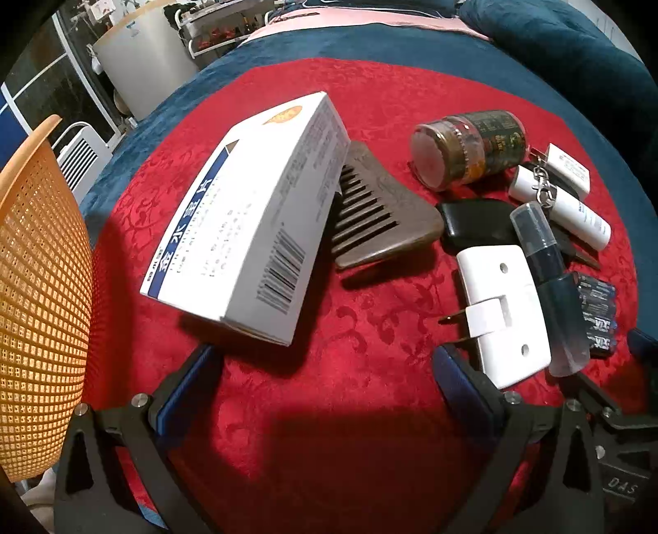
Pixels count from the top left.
Prompt: Please compute the straight-line distance between the surface at [464, 219] and the surface at [179, 302]. In inches, please. A rough figure will do.
Response: 5 inches

Prompt: Please compute the straight-line distance between the surface at [231, 186] and the surface at [214, 445]. In inches, please. A rough figure will do.
Response: 4 inches

Prompt: Please compute the straight-line distance between the surface at [419, 77] and the surface at [206, 429]. In inches, please. A rough figure will do.
Response: 15 inches

Prompt: Which of the surface at [231, 186] and the surface at [464, 219] is at the greater distance from the camera?
Response: The surface at [464, 219]

Prompt: What is the distance between the camera and the surface at [179, 302] in inches? A rough figure will do.
Response: 3 inches

Prompt: Could you check if the surface at [206, 429] is closer to the camera than 5 inches? Reply YES or NO.
Response: YES

Prompt: Which object, the surface at [419, 77] or the surface at [434, 138], has more distance to the camera?
Response: The surface at [419, 77]

Prompt: What distance separates the surface at [214, 445] from the camera in inches? A rough figure will do.
Response: 3 inches

